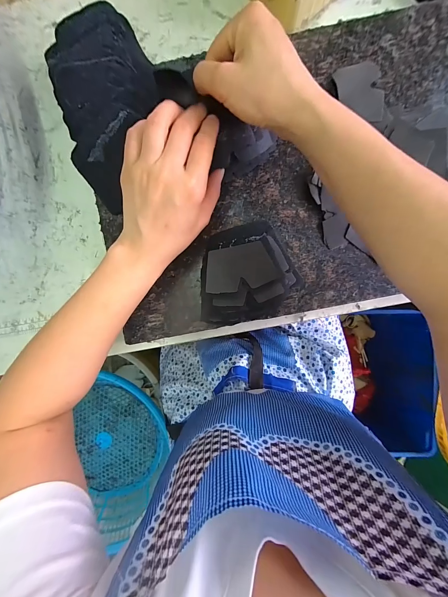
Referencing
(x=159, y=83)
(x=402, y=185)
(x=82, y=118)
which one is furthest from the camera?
(x=82, y=118)

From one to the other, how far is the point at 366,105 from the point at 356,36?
0.095 m

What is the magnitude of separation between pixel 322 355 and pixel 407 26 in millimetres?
452

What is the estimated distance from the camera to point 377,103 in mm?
317

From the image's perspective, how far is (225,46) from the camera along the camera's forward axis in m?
0.220

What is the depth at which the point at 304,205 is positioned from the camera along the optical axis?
34.0cm

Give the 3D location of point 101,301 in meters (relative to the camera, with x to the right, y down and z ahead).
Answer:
(-0.116, 0.003, 0.243)

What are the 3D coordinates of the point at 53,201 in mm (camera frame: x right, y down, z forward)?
(-245, -139, 370)

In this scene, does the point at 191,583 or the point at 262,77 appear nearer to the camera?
the point at 191,583

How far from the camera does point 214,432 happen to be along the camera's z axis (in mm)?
232

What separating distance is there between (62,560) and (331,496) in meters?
0.193

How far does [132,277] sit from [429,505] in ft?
0.983

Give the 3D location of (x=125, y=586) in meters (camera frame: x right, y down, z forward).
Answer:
(-0.063, 0.184, 0.165)

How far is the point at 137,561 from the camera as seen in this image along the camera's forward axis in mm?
178

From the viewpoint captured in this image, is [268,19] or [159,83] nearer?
[268,19]

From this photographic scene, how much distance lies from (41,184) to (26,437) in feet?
1.088

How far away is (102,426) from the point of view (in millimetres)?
842

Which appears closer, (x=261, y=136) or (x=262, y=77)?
(x=262, y=77)

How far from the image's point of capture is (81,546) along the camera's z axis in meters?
0.186

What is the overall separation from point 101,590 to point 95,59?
43.9 centimetres

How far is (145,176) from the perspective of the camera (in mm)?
224

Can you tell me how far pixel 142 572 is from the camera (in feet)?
0.565

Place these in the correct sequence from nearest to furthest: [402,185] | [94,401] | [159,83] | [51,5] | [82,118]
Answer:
1. [402,185]
2. [159,83]
3. [82,118]
4. [51,5]
5. [94,401]
